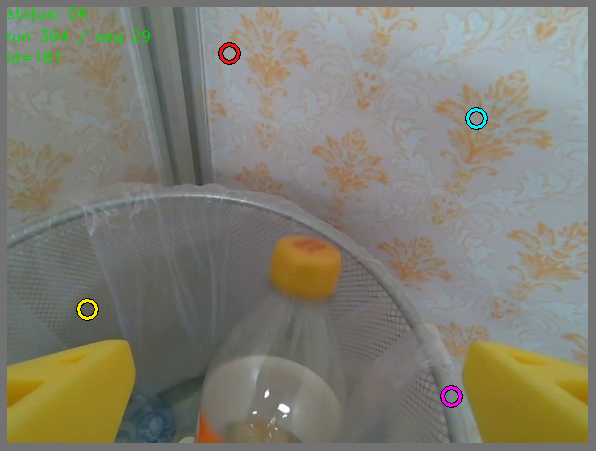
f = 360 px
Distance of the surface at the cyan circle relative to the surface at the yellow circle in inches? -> 10.8
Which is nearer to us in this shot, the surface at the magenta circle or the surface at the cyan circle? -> surface at the magenta circle
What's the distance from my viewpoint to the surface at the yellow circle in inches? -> 9.7
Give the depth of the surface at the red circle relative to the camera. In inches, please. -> 9.9
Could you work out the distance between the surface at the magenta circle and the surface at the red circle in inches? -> 9.7
